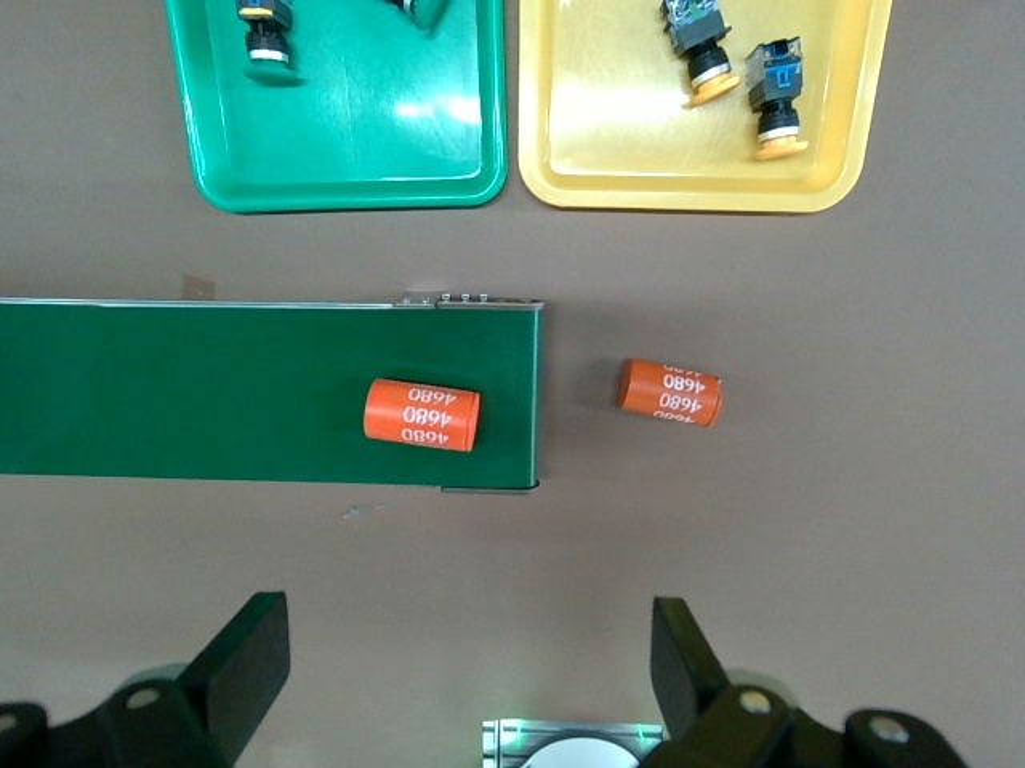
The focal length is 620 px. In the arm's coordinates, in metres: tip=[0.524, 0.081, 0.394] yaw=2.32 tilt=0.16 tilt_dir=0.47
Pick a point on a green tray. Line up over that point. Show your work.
Green tray: at (389, 120)
Where the gripper would land: (516, 349)
Error right in the picture ≈ -0.102 m
Error up in the picture ≈ 0.177 m
Picture right, in the arm's axes = (cos(yaw), sin(yaw)) = (cos(2.32), sin(2.32)) = (-0.681, 0.732)
Picture up, in the arm's axes = (-sin(yaw), cos(yaw)) = (-0.732, -0.681)
Move = error right × picture right + error up × picture up = -0.102 × (-0.681, 0.732) + 0.177 × (-0.732, -0.681) = (-0.060, -0.195) m
New position = tip + move = (0.524, 0.081) + (-0.060, -0.195) = (0.464, -0.114) m
Distance to move = √((-0.060)² + (-0.195)²) = 0.204 m
Lined up before moving (within 0.02 m)? 0.204 ≥ 0.02, so no
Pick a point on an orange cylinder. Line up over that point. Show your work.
Orange cylinder: at (414, 415)
Where the gripper would land: (516, 349)
Error right in the picture ≈ -0.077 m
Error up in the picture ≈ -0.045 m
Picture right, in the arm's axes = (cos(yaw), sin(yaw)) = (cos(2.32), sin(2.32)) = (-0.681, 0.732)
Picture up, in the arm's axes = (-sin(yaw), cos(yaw)) = (-0.732, -0.681)
Move = error right × picture right + error up × picture up = -0.077 × (-0.681, 0.732) + (-0.045) × (-0.732, -0.681) = (0.085, -0.026) m
New position = tip + move = (0.524, 0.081) + (0.085, -0.026) = (0.609, 0.055) m
Distance to move = √(0.085² + (-0.026)²) = 0.089 m
Lined up before moving (within 0.02 m)? 0.089 ≥ 0.02, so no
